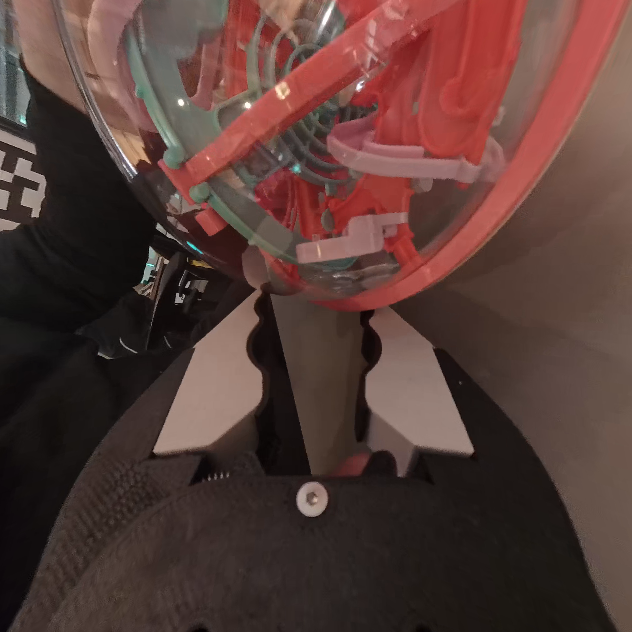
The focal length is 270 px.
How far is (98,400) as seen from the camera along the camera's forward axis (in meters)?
0.268

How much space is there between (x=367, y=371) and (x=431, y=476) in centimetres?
3.4

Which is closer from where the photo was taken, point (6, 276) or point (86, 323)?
point (6, 276)

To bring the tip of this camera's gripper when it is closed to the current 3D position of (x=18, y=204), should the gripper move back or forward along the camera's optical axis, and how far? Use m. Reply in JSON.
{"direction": "forward", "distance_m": 0.395}

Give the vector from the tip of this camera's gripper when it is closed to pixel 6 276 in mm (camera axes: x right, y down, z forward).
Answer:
(-334, -27, 133)

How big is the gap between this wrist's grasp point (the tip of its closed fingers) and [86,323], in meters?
0.380

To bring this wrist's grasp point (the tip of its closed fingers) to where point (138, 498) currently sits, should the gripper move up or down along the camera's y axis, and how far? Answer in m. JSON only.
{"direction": "down", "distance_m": 0.051}

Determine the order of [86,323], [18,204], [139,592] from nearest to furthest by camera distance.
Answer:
1. [139,592]
2. [86,323]
3. [18,204]

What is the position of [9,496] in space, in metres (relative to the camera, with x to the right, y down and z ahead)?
(-0.232, 0.137, 0.201)

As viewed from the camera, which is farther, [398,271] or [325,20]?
[398,271]

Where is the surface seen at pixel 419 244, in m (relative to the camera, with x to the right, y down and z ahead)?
(0.028, -0.020, 0.073)

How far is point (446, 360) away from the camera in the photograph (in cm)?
8.7

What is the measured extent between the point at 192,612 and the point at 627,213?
14.6cm

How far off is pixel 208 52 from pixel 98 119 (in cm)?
3.9

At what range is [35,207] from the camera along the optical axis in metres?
0.564

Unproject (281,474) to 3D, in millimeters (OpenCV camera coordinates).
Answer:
(-26, 120, 201)

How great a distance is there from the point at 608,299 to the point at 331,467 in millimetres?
148

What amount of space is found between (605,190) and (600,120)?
0.029 meters

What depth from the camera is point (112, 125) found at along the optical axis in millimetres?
75

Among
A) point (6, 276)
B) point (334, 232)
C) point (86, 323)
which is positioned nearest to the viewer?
point (334, 232)

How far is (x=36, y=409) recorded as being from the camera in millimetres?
241

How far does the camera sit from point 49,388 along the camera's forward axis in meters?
0.259

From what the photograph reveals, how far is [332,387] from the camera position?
178 mm

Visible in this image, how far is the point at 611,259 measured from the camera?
8.4cm

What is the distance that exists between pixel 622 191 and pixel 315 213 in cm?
10.1

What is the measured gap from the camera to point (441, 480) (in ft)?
0.184
